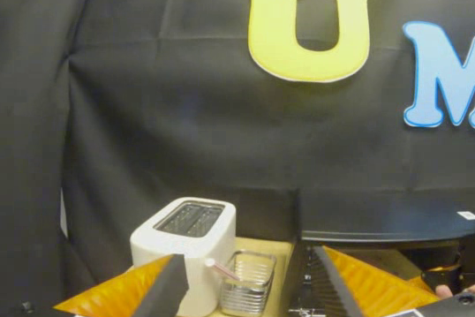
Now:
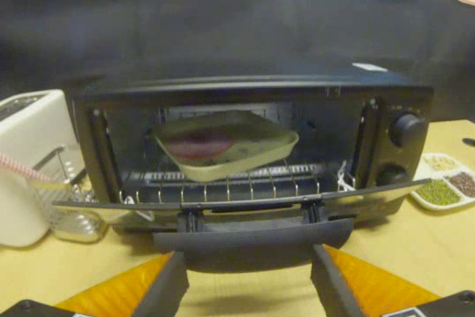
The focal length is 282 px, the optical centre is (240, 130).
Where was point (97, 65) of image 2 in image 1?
[251, 177]
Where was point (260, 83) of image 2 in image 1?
[415, 238]
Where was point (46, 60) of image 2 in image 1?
[200, 164]
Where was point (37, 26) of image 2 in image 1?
[198, 130]
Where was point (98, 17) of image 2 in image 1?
[259, 137]
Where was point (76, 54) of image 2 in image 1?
[233, 164]
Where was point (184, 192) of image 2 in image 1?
hidden
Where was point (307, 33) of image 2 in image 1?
[419, 167]
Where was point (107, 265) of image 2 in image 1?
out of view
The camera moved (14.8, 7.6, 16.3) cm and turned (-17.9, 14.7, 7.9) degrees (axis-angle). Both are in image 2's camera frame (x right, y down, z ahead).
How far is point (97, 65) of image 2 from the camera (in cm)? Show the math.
Match in image 1: (251, 177)
Lens distortion: too large to triangulate
Depth ≈ 51.5 cm
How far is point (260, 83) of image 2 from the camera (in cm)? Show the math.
Match in image 1: (415, 238)
Lens distortion: too large to triangulate
Depth ≈ 23.3 cm
